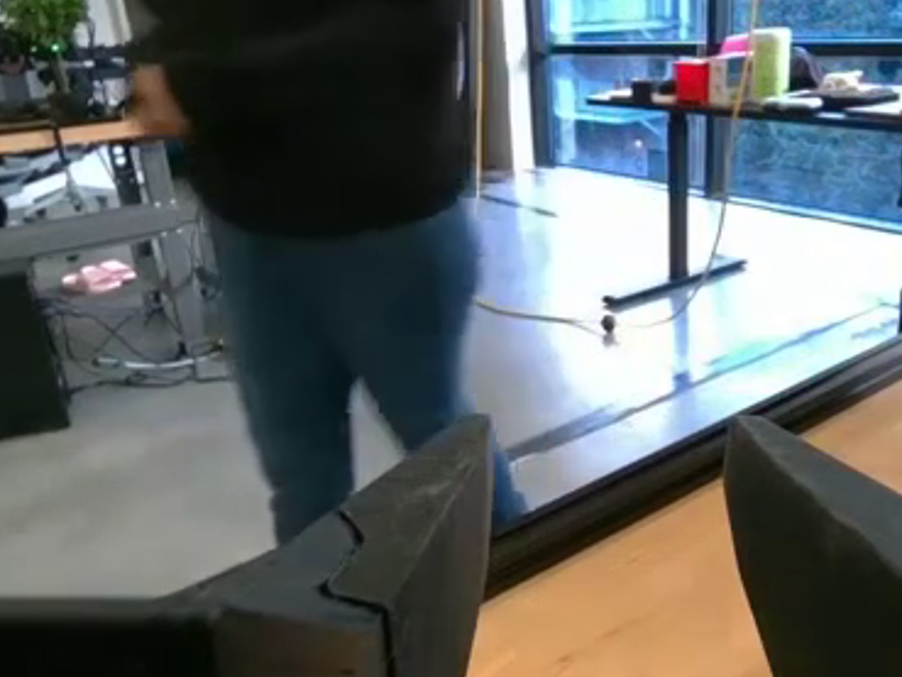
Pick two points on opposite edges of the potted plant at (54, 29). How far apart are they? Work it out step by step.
Real size ≈ 22.9 cm
Edge pixels: (28, 50), (86, 5)
Size in pixels = √((86 - 28)² + (50 - 5)²) = 73 px
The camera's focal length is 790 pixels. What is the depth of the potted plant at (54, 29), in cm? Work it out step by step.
Depth = focal length · real size / size in pixels = 790 · 22.9 / 73 = 247.8 cm
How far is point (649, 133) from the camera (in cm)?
427.3
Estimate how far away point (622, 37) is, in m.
4.187
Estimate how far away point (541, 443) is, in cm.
213.3
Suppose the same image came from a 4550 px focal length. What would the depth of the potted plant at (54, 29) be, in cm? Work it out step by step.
Depth = focal length · real size / size in pixels = 4550 · 22.9 / 73 = 1427.3 cm
